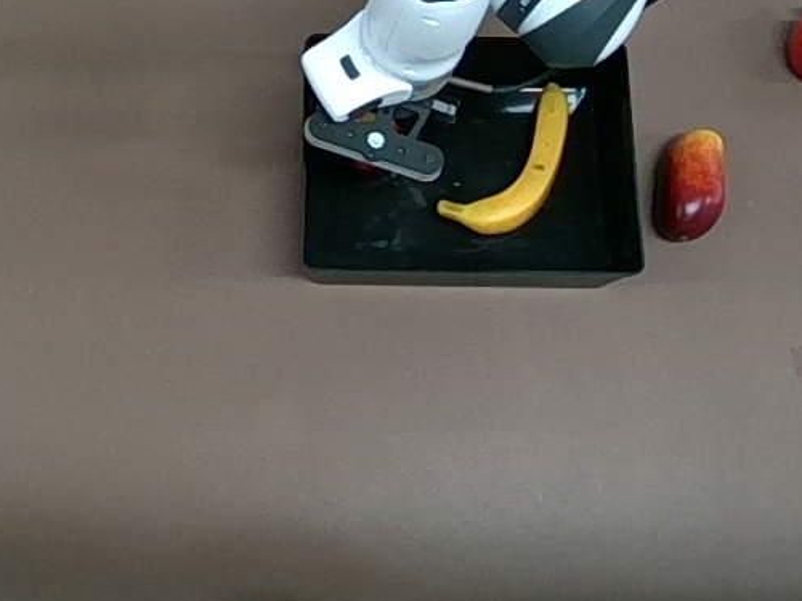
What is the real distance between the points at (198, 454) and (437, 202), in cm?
34.7
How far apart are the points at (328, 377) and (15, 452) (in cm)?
31.3
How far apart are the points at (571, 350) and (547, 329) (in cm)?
3.1
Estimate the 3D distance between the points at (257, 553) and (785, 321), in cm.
57.7
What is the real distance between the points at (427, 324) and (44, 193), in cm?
42.3
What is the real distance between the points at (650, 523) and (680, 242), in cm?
27.7
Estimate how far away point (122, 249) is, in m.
1.085
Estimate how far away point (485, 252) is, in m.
1.081
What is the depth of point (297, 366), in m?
1.048
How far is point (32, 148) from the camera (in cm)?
112.2
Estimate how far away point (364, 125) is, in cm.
88.6
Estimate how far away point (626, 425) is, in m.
1.026
